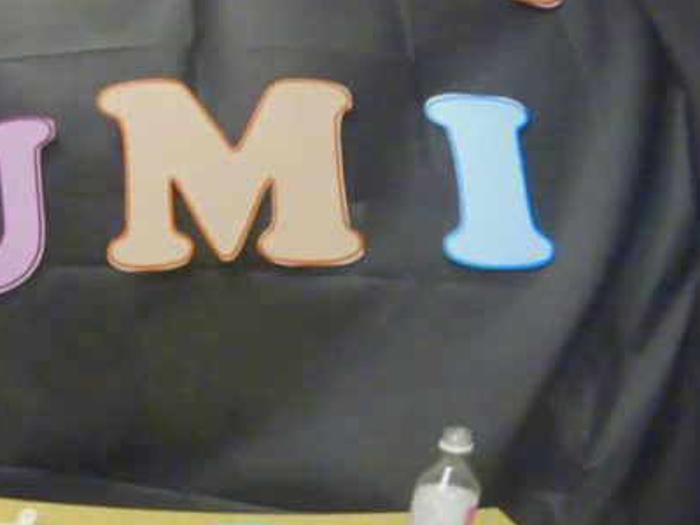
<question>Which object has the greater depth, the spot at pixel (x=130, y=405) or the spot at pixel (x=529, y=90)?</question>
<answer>the spot at pixel (x=529, y=90)</answer>
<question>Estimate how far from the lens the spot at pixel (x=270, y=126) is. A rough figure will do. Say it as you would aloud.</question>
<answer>eighty-two centimetres</answer>
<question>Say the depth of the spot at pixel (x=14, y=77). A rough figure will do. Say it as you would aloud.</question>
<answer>seventy-seven centimetres</answer>
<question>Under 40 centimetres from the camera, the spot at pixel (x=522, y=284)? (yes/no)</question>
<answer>no</answer>
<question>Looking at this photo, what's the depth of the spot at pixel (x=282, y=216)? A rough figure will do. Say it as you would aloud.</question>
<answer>eighty-one centimetres</answer>
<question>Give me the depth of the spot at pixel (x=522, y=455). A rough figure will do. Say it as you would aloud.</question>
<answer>eighty centimetres</answer>
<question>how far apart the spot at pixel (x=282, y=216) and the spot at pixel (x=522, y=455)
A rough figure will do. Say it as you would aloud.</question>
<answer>fifty-two centimetres</answer>
